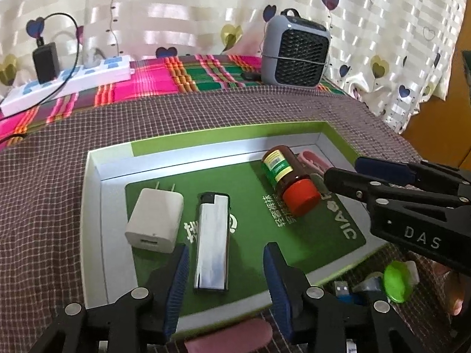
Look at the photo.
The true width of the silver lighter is 0.021 m.
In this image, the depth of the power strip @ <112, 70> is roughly 0.304 m.
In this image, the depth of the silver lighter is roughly 0.149 m.
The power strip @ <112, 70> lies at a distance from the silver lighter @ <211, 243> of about 0.328 m.
